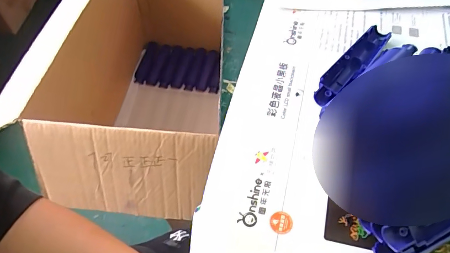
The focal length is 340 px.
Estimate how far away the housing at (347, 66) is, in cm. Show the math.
Opposite edges: (317, 104), (389, 33)
Real size ≈ 13.3 cm
Apparent size = √((389 − 317)² + (104 − 33)²) = 101 px
Depth = focal length × real size / apparent size = 340 × 13.3 / 101 = 44.8 cm
